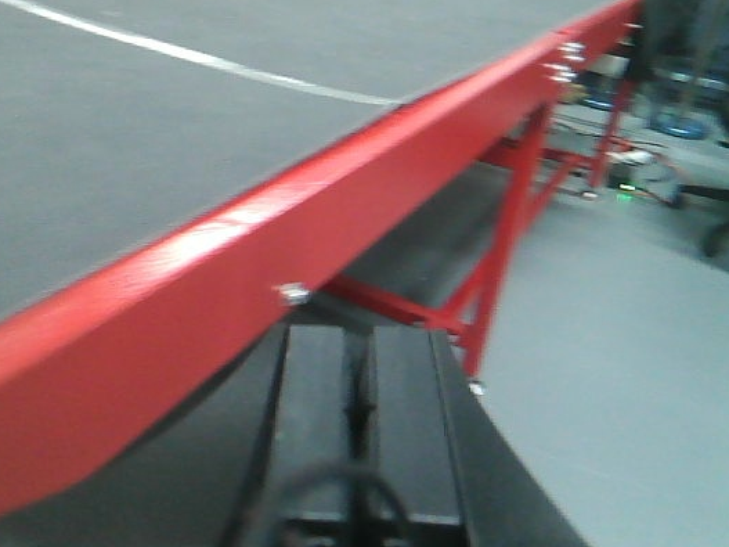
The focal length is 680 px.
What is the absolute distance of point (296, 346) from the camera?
108 mm

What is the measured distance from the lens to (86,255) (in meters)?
0.34

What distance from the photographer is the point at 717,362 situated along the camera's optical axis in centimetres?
197.9

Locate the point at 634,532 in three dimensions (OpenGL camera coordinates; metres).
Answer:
(0.537, -0.514, -1.439)

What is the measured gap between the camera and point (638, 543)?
1416 mm

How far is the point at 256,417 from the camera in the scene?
0.09 metres

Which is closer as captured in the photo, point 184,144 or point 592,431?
point 184,144

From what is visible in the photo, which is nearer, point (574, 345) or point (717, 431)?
point (717, 431)

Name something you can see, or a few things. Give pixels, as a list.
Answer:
- red-framed table (263,274)

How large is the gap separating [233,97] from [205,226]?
25.6cm

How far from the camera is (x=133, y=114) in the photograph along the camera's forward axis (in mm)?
537

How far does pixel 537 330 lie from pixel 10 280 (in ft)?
5.99

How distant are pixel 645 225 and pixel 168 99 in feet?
8.12

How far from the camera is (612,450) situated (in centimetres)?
162.8

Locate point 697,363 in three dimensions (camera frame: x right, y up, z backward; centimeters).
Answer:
(91.6, -24.5, -196.0)

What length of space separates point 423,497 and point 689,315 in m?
2.32

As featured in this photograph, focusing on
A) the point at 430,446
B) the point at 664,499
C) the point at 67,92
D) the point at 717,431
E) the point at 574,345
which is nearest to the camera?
the point at 430,446

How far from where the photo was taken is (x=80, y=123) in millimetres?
505
